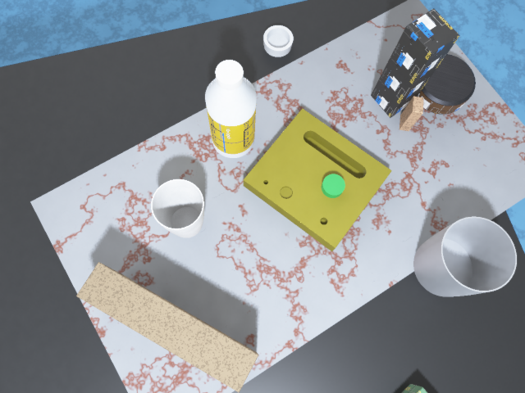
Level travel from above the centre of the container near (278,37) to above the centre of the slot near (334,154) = 20.5 cm
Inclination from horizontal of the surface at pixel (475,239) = 88 degrees
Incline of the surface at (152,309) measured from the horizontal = 0 degrees
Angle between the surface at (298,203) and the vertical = 90 degrees
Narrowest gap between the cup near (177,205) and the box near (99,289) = 7.0 cm
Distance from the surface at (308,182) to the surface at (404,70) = 18.8 cm
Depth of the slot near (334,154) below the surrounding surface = 2.3 cm
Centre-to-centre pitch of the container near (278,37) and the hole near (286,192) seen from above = 24.7 cm
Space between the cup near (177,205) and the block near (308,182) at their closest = 6.7 cm
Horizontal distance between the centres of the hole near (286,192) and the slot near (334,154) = 8.8 cm
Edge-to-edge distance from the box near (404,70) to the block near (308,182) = 8.0 cm
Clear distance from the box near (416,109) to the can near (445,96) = 2.3 cm
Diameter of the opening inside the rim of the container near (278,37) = 3.5 cm
